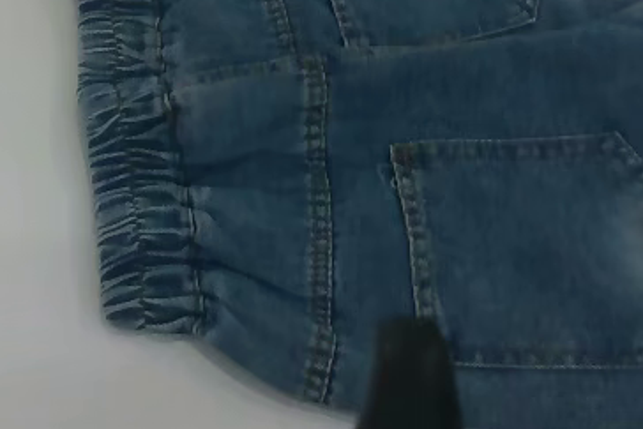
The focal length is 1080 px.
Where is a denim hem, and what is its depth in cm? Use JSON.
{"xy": [143, 212], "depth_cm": 47.4}
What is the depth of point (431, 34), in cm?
53.1
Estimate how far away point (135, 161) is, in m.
0.486
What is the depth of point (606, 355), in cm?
44.0
